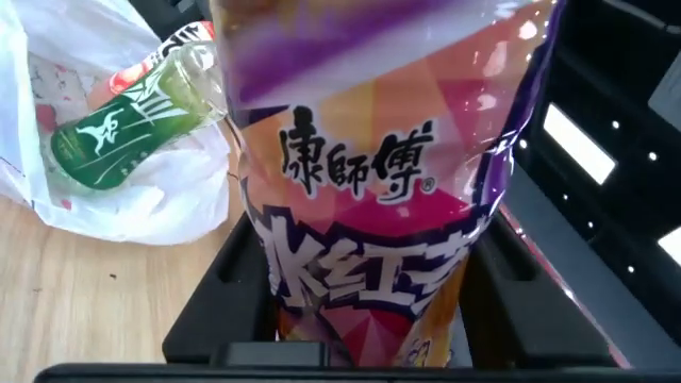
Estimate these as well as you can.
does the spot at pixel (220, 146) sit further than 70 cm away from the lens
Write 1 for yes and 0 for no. 0
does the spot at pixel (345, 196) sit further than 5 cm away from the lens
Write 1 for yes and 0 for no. 1
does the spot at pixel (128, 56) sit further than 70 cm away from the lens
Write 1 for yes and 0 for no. 0
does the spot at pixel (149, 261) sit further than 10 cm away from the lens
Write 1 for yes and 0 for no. 1
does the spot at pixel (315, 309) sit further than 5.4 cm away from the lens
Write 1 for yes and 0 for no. 1
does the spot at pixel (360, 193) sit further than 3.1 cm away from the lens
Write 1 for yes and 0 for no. 1
